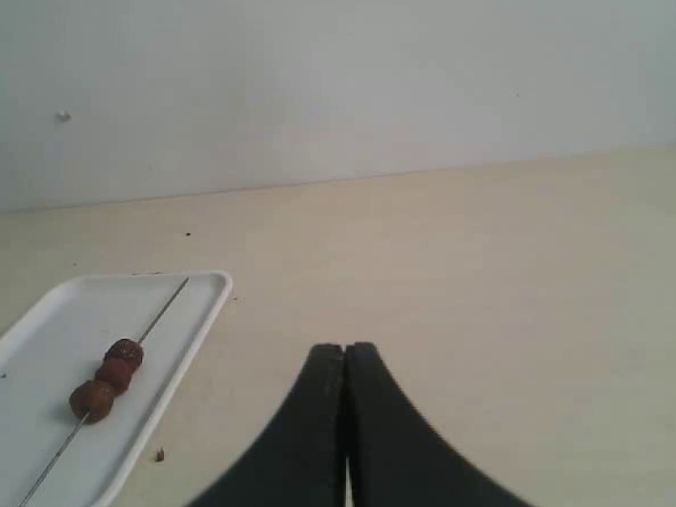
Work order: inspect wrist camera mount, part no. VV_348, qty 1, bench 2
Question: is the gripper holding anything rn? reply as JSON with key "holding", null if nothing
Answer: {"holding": null}

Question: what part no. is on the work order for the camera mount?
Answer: The part number is VV_348.

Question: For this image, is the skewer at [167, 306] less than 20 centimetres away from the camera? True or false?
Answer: false

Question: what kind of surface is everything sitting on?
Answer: It's a plain, light beige tabletop.

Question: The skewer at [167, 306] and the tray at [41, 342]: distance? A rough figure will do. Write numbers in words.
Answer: eleven centimetres

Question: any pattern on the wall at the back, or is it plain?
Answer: The wall is plain and pale, with no printed pattern.

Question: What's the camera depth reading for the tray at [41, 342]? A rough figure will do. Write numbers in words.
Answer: forty-nine centimetres

